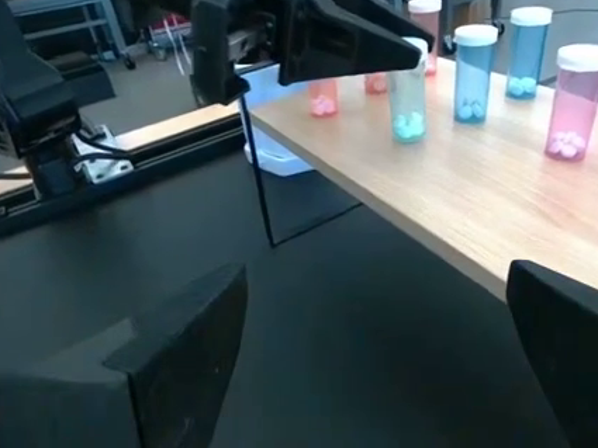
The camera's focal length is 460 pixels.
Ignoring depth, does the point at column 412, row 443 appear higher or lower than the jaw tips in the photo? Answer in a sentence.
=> In the photo, the point at column 412, row 443 appears lower than the jaw tips.
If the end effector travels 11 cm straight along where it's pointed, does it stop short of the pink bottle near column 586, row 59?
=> yes
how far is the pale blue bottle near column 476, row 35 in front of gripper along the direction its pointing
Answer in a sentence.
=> For the fingertips to be even with the pale blue bottle near column 476, row 35, the arm must advance 0.212 m.
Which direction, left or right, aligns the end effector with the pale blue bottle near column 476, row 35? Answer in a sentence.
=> To reach the pale blue bottle near column 476, row 35, the hand has to go right.
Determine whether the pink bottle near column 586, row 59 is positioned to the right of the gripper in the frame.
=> yes
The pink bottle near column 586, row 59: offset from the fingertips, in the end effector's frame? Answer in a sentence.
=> The hand-frame displacement from the fingertips to the pink bottle near column 586, row 59 is 0.122 m to the right, 0.042 m up and 0.151 m forward.
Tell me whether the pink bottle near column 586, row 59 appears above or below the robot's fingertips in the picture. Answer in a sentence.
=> In the picture, the pink bottle near column 586, row 59 is above the robot's fingertips.
